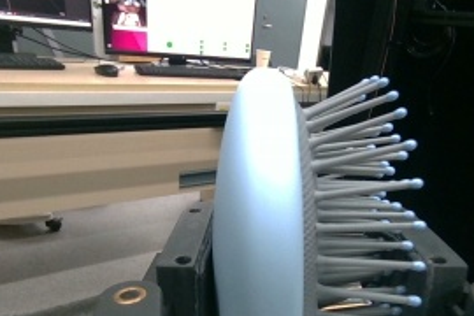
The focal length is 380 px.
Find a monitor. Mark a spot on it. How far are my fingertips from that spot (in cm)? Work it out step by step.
Where the fingertips would meet: pixel (290, 230), depth ≈ 11.2 cm
Monitor: pixel (178, 28), depth ≈ 148.8 cm
Ahead = object depth − fingertip depth = 148.8 − 11.2 = 137.6 cm
Right of the fingertips ≈ -30.8 cm
Down from the fingertips ≈ -71.2 cm
Distance = √(ahead² + right² + down²) = √(137.6² + (-30.8)² + (-71.2)²) = 158.0 cm
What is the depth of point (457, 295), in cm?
8.3
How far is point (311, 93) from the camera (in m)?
1.535
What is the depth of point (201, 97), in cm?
131.1
